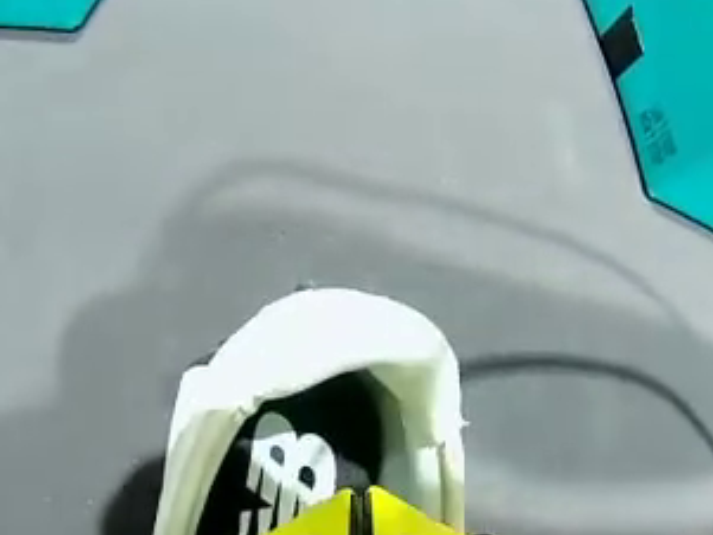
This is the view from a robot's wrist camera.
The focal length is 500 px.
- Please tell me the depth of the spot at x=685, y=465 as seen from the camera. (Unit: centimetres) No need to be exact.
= 25
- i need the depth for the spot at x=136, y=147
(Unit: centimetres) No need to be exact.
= 22
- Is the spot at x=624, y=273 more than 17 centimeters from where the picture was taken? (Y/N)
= Y
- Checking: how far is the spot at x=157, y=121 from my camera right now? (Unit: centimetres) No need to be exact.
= 23
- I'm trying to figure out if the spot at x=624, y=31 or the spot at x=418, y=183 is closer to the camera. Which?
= spot at x=418, y=183
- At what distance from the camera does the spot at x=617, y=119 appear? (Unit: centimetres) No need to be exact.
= 36
